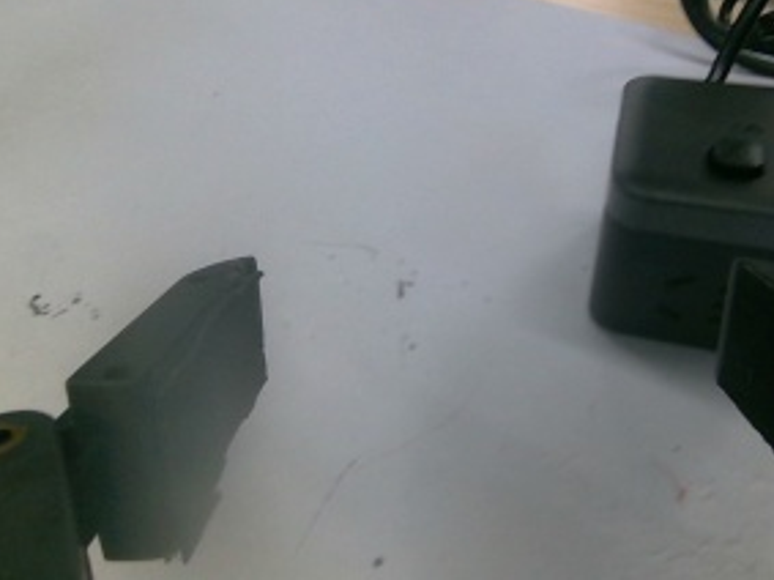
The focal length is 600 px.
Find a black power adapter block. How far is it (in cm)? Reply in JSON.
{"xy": [737, 184], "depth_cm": 14.4}
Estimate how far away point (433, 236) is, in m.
0.220
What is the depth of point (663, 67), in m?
0.293
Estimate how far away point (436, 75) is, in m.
0.303
